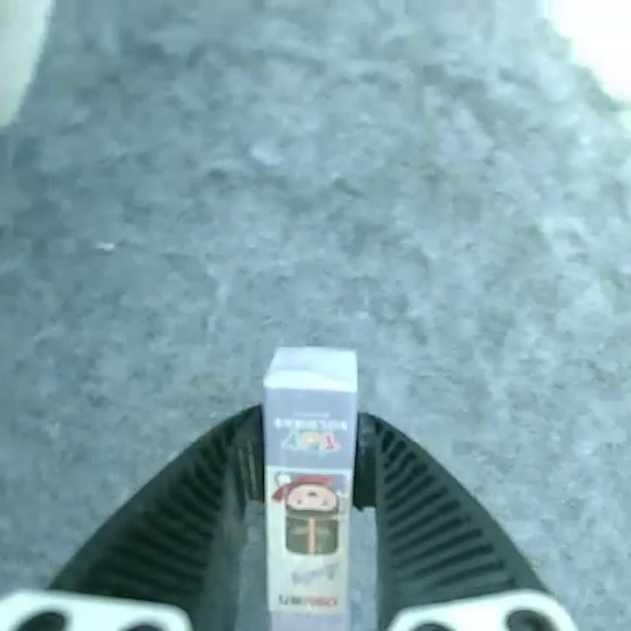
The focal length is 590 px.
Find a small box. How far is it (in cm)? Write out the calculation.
Pixel: (309, 408)
Edge pixels: (266, 489), (351, 489)
Apparent size = 351 - 266 = 85 px
Actual size ~ 1.7 cm
Depth = focal length * actual size / apparent size = 590 * 1.7 / 85 = 11.8 cm
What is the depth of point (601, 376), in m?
0.154
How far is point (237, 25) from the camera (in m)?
0.136
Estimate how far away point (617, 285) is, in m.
0.150
